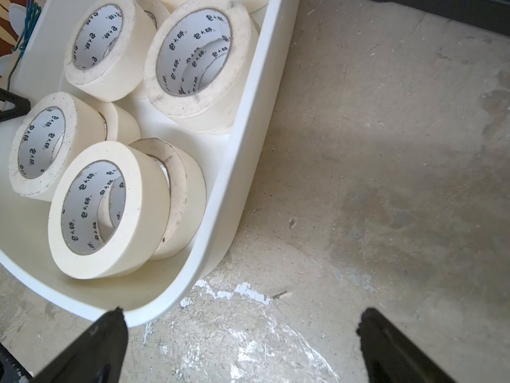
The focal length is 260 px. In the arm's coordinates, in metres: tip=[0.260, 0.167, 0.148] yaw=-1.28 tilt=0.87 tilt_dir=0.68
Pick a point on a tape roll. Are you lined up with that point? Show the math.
Tape roll: at (112, 238)
Spot straight below the gripper: (308, 294)
Gap right in the picture: about -0.144 m
Gap up in the picture: about 0.039 m
Picture right, in the arm's axes = (cos(yaw), sin(yaw)) = (cos(-1.28), sin(-1.28)) = (0.287, -0.958)
Picture up, in the arm's axes = (-sin(yaw), cos(yaw)) = (0.958, 0.287)
Move = gap right * picture right + gap up * picture up = -0.144 * (0.287, -0.958) + 0.039 * (0.958, 0.287) = (-0.004, 0.149) m
Target = tip + move = (0.260, 0.167) + (-0.004, 0.149) = (0.256, 0.316) m
Distance to move = sqrt((-0.004)^2 + 0.149^2) = 0.149 m
Lined up (within 0.02 m)? 0.149 >= 0.02, so no
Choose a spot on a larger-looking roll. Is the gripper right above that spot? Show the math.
Larger-looking roll: at (115, 49)
Spot straight below the gripper: (308, 294)
Gap right in the picture: about -0.170 m
Gap up in the picture: about 0.222 m
Picture right, in the arm's axes = (cos(yaw), sin(yaw)) = (cos(-1.28), sin(-1.28)) = (0.287, -0.958)
Picture up, in the arm's axes = (-sin(yaw), cos(yaw)) = (0.958, 0.287)
Move = gap right * picture right + gap up * picture up = -0.170 * (0.287, -0.958) + 0.222 * (0.958, 0.287) = (0.164, 0.227) m
Target = tip + move = (0.260, 0.167) + (0.164, 0.227) = (0.424, 0.394) m
Distance to move = sqrt(0.164^2 + 0.227^2) = 0.280 m
Lined up (within 0.02 m)? 0.280 >= 0.02, so no
